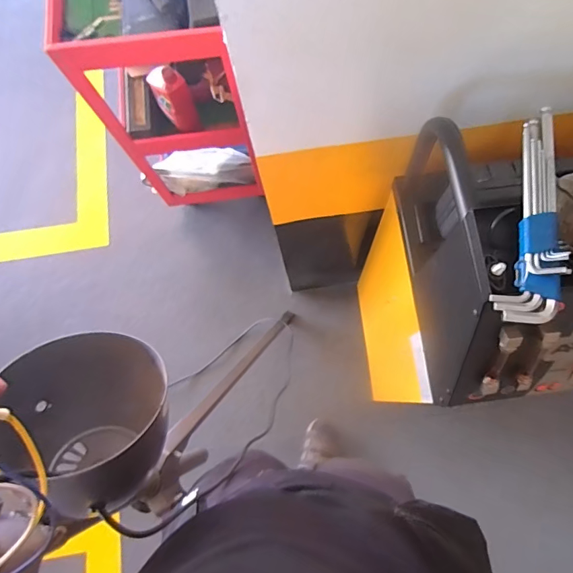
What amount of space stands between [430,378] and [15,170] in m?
1.715

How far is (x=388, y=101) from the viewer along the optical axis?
0.550 metres

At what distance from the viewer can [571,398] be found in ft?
3.955

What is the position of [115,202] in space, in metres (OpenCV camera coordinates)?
(-0.589, -0.295, 1.509)

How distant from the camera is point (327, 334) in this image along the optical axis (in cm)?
135.3

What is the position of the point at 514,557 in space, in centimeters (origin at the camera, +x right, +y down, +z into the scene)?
(70.0, 82.6, 120.6)

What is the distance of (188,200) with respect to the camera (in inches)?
53.75

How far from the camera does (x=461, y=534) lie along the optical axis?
18.99 inches

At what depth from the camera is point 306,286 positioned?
4.335ft

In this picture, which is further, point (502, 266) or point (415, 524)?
point (415, 524)

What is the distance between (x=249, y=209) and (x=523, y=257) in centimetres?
109.2

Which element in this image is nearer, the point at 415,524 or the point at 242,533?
the point at 242,533

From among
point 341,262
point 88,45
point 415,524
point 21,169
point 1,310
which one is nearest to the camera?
point 415,524

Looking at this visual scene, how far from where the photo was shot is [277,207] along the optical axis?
774 millimetres

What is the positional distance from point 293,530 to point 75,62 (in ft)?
2.921

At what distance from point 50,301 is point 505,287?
1479mm

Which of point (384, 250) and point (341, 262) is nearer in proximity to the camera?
point (384, 250)

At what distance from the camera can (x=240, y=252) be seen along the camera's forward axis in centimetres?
141.9

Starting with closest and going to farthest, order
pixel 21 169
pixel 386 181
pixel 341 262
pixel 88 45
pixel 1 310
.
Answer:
pixel 386 181
pixel 88 45
pixel 341 262
pixel 1 310
pixel 21 169

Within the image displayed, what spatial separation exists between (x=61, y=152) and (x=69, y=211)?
0.229 metres

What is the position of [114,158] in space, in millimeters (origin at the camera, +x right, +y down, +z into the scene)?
(-590, -447, 1507)

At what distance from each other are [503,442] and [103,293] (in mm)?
1444

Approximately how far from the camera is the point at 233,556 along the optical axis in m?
0.327
